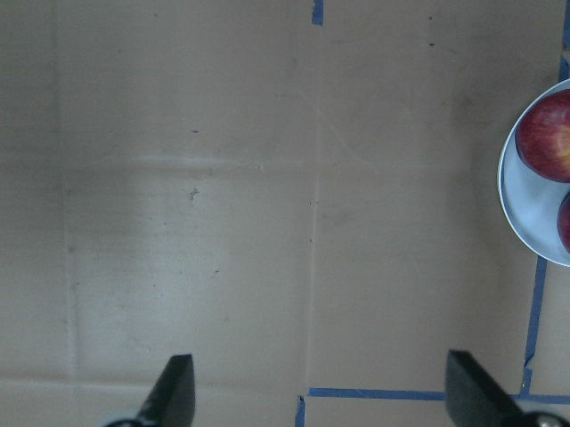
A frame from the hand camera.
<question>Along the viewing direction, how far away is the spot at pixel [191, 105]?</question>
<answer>15.6 inches</answer>
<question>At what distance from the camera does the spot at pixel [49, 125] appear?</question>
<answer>15.8 inches</answer>
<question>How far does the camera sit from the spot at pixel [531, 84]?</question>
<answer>15.3 inches</answer>
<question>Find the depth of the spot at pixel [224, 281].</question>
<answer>16.6 inches</answer>
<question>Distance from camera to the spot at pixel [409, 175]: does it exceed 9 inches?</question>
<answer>yes</answer>
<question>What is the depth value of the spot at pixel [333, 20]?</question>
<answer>15.1 inches</answer>
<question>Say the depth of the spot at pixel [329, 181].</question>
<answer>15.9 inches</answer>
